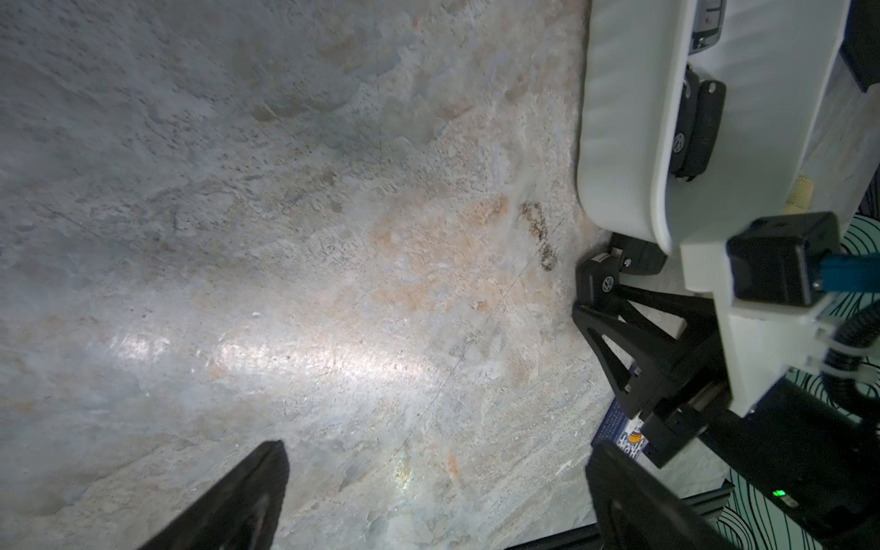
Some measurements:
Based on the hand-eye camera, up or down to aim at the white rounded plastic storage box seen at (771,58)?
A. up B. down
A
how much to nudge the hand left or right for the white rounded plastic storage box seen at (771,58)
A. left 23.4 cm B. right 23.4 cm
B
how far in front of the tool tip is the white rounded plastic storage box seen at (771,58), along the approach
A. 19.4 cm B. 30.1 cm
A
